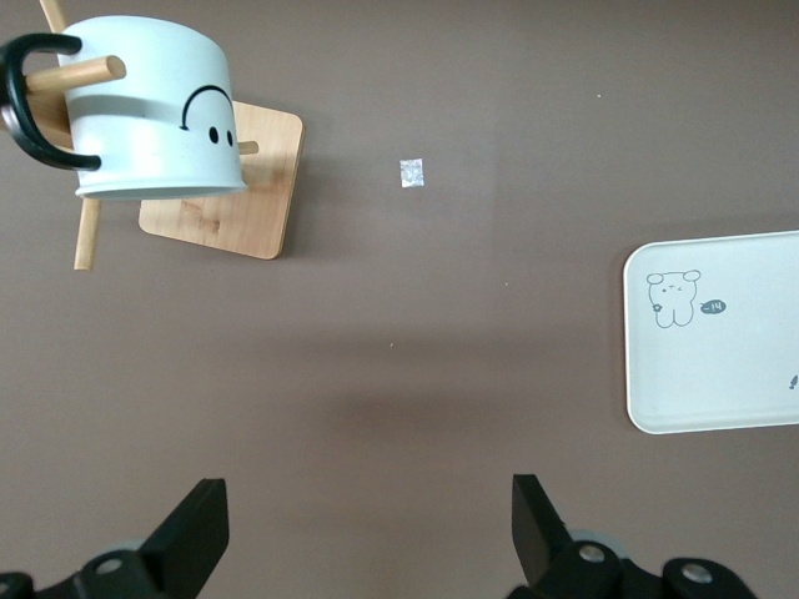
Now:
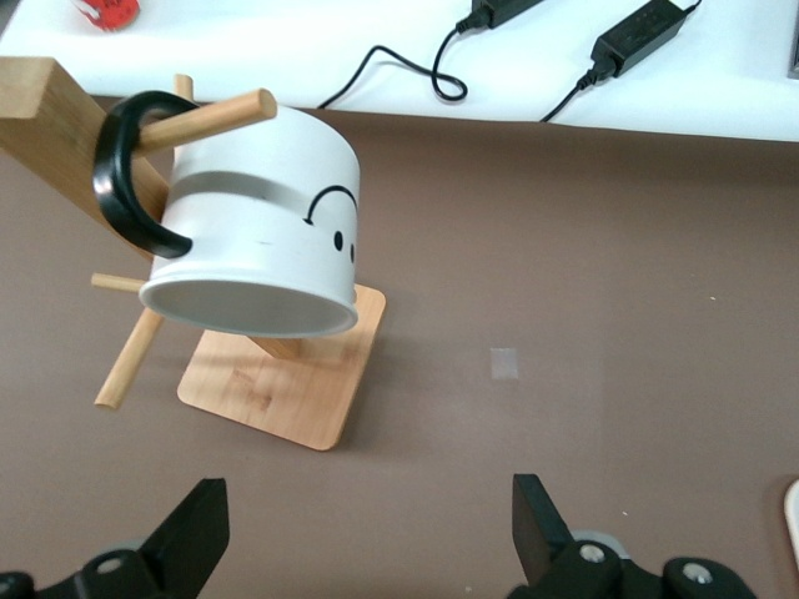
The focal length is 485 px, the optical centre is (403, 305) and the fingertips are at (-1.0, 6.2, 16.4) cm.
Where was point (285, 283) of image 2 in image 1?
[181, 183]
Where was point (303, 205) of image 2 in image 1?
[176, 114]
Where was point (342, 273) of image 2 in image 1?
[223, 161]
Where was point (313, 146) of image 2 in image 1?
[174, 57]
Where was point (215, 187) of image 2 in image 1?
[102, 110]
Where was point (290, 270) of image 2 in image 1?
[181, 171]
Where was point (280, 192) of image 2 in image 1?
[154, 108]
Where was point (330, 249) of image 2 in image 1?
[208, 145]
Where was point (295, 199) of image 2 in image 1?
[168, 111]
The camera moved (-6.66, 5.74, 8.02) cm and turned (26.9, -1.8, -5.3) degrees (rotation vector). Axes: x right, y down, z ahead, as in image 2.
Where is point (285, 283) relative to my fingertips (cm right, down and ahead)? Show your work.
Same point in image 1: (181, 183)
Lens distortion: small
Without the rotation = (181, 183) rotated by (-26.9, 1.8, 5.3) degrees = (204, 396)
Disparity in y = 396 - 283 = 113 px
Pixels from centre = 396 - 305 = 91 px
Depth = (focal length * move down - pixels from centre * move ahead) / disparity = (485 * 5.74 - 91 * 8.02) / 113 = (2783.9 - 729.82) / 113 = 2054.08 / 113 = 18.2 cm
Right of the camera = (x - centre x) * depth / focal length = (285 - 403) * 18.2 / 485 = -4.4 cm
Down from the camera = (y - centre y) * depth / focal length = (283 - 305) * 18.2 / 485 = -0.8 cm
Offset = (right, down, depth) - fingertips = (-4.4, -0.8, 18.2) - (-1.0, 6.2, 16.4) = (-3.4, -7.0, 1.8) cm
Would the fingertips close on that exact spot? no
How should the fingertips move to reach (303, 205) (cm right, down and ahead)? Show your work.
Same point in image 1: (176, 114)
Lens distortion: small
Without the rotation = (176, 114) rotated by (-26.9, 1.8, 5.3) degrees = (217, 334)
Disparity in y = 334 - 205 = 129 px
Pixels from centre = 334 - 305 = 29 px
Depth = (focal length * move down - pixels from centre * move ahead) / disparity = (485 * 5.74 - 29 * 8.02) / 129 = (2783.9 - 232.58) / 129 = 2551.32 / 129 = 19.8 cm
Right of the camera = (x - centre x) * depth / focal length = (303 - 403) * 19.8 / 485 = -4.1 cm
Down from the camera = (y - centre y) * depth / focal length = (205 - 305) * 19.8 / 485 = -4.1 cm
Offset = (right, down, depth) - fingertips = (-4.1, -4.1, 19.8) - (-1.0, 6.2, 16.4) = (-3.1, -10.3, 3.4) cm
Would the fingertips close on that exact spot? no
